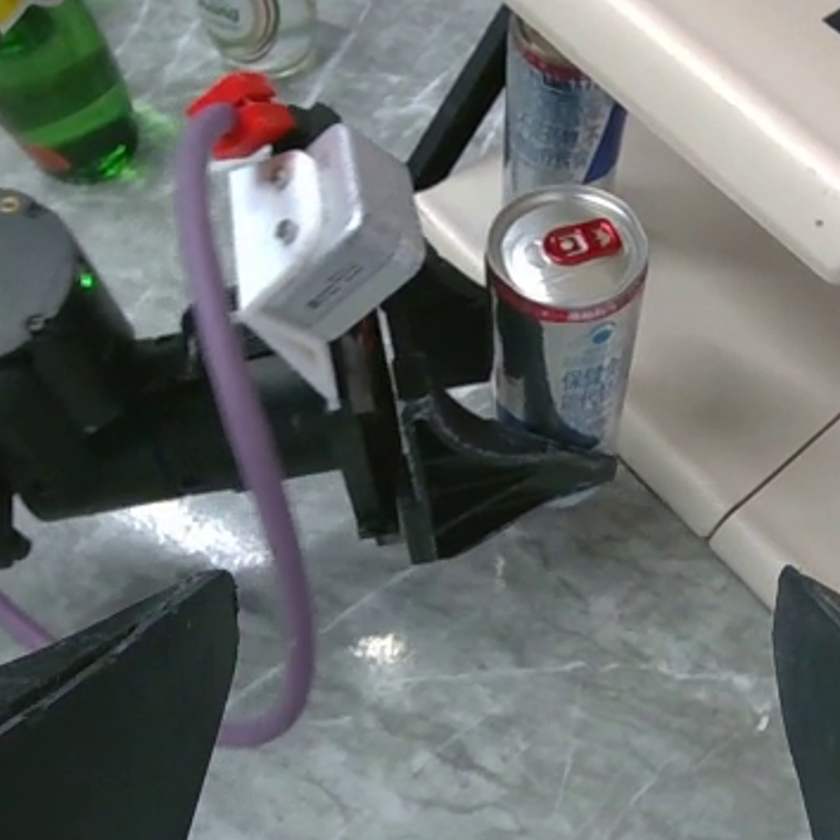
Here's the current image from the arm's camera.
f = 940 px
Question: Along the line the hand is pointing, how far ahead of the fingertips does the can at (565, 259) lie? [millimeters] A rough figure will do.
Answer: 158

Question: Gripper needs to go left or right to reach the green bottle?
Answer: left

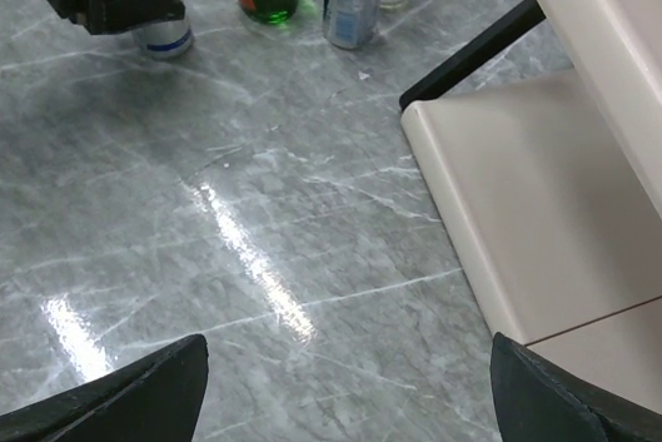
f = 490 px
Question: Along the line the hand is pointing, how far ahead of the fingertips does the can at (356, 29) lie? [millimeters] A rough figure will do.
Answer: 393

